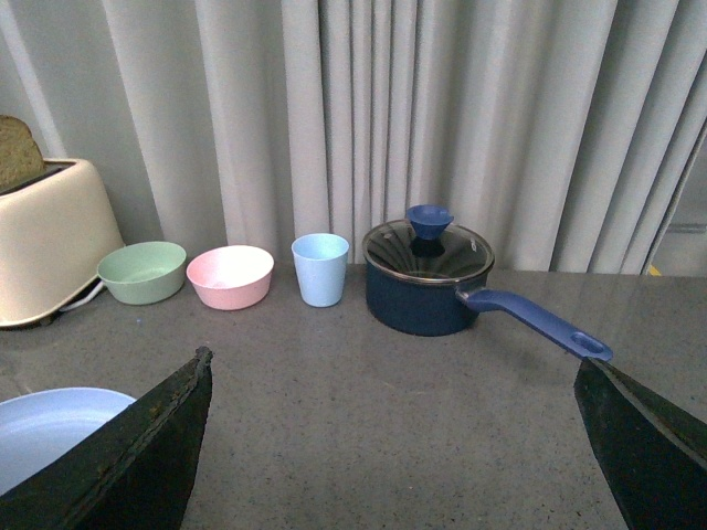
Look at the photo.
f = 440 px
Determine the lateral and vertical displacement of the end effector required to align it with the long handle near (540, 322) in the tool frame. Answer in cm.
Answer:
right 16.6 cm, then down 17.9 cm
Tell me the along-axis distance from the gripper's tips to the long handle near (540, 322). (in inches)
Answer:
10.1 in
